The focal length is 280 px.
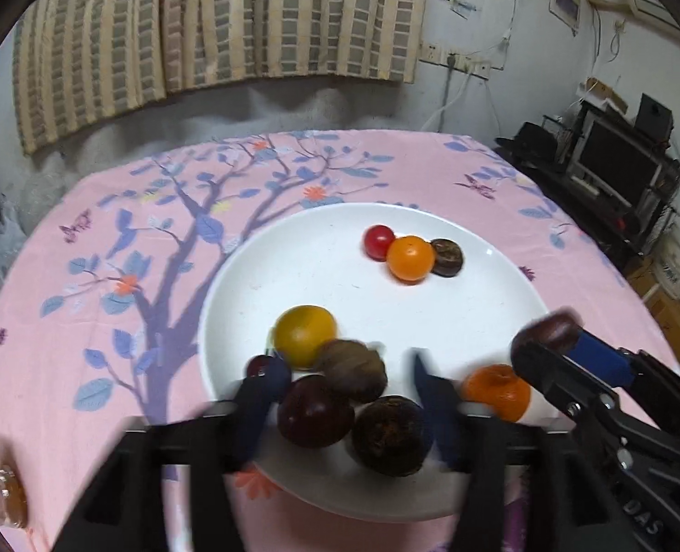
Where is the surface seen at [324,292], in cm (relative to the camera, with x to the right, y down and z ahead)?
(-1.2, 1.2, 21.9)

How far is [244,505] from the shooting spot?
0.360 feet

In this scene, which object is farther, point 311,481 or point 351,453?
point 351,453

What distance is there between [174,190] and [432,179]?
36.7 centimetres

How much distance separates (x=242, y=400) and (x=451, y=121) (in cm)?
118.3

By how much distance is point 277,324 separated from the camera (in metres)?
0.159

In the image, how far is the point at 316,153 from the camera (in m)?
0.411

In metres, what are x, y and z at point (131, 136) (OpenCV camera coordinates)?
(-0.710, -0.480, 0.679)

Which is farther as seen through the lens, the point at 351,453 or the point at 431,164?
the point at 431,164

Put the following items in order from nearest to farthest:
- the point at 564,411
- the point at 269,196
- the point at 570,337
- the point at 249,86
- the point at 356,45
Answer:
the point at 564,411
the point at 570,337
the point at 269,196
the point at 356,45
the point at 249,86

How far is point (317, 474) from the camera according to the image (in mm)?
116

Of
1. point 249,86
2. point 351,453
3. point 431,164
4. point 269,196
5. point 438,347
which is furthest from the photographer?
point 249,86

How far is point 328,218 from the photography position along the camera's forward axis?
0.254m

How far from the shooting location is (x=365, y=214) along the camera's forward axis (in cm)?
26.3

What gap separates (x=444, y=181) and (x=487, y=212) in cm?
8.6

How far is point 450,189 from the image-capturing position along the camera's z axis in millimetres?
375

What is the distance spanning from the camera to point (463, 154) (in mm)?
483

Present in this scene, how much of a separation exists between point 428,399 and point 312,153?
410 mm

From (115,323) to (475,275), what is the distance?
323 millimetres

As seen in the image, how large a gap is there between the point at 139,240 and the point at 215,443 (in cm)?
28.3

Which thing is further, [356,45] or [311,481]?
[356,45]

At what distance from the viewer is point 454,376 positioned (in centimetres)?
17.4

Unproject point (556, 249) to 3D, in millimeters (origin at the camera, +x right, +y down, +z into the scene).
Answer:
(279, -37, 287)
